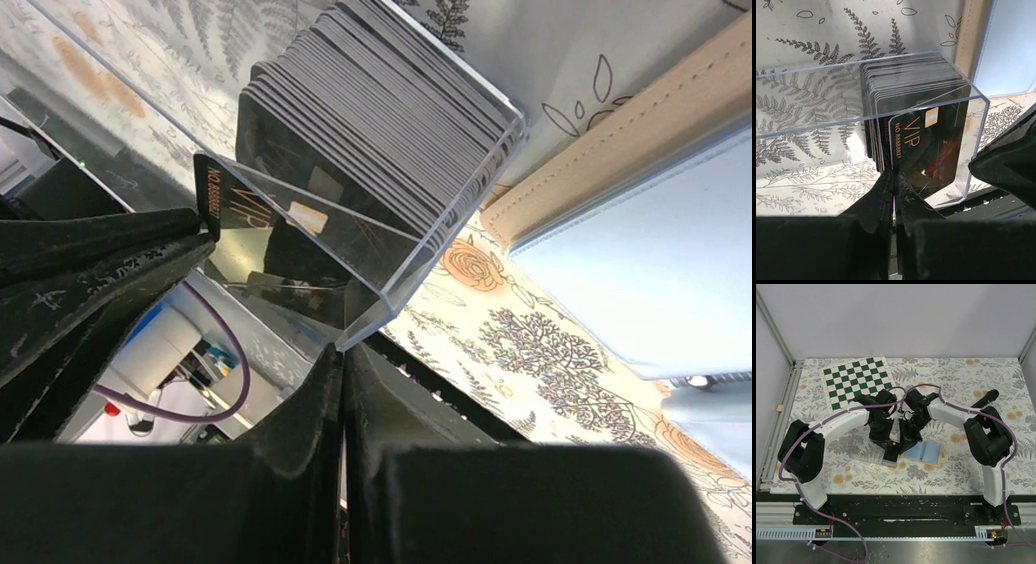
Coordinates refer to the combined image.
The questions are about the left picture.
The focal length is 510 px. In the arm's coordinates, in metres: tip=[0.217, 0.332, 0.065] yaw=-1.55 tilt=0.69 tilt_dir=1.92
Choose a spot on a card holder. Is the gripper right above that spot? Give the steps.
Card holder: at (693, 223)
Going straight down, the gripper lands at: (456, 216)
Gap right in the image ~ 0.054 m
Gap up in the image ~ 0.053 m
Image right, in the arm's axes = (cos(yaw), sin(yaw)) = (cos(-1.55), sin(-1.55)) = (0.021, -1.000)
Image up, in the arm's axes = (-sin(yaw), cos(yaw)) = (1.000, 0.021)
Move = gap right * image right + gap up * image up = 0.054 * (0.021, -1.000) + 0.053 * (1.000, 0.021) = (0.054, -0.053) m
Goal = tip + move = (0.217, 0.332) + (0.054, -0.053) = (0.271, 0.279) m
Distance to move = sqrt(0.054**2 + (-0.053)**2) = 0.076 m
Lined up (within 0.02 m)? 0.076 >= 0.02, so no
